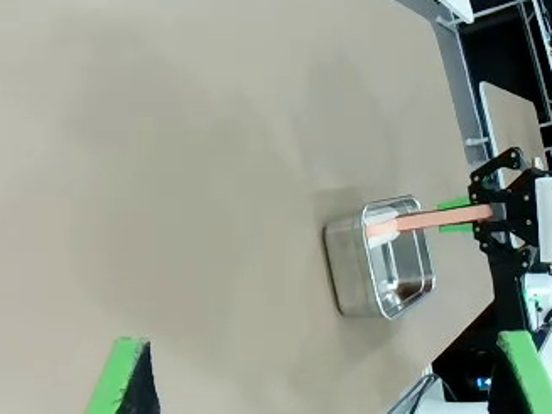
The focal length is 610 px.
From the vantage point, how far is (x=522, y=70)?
168.49 inches

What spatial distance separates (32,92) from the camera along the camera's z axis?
1.253ft

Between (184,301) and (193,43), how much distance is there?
22.9 cm

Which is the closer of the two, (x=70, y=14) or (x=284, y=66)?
(x=70, y=14)

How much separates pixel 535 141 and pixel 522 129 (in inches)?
10.34

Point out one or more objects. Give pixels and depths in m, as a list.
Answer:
- tabletop (32, 103): 0.380 m
- pan (360, 274): 0.627 m

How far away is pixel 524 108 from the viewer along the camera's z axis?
260.2cm

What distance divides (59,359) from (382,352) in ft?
1.479

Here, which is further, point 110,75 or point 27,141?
point 110,75

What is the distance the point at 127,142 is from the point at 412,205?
1.332ft

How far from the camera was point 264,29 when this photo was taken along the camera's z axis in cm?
63.7

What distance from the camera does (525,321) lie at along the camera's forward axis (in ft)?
6.546

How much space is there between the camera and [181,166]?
493mm

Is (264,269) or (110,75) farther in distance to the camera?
(264,269)

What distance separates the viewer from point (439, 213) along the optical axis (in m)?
0.658

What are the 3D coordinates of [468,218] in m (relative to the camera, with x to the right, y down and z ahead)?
(0.206, 0.014, 0.636)

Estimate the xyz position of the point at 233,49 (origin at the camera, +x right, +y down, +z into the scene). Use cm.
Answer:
(-4.2, -15.2, 58.3)

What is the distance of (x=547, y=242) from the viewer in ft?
1.664
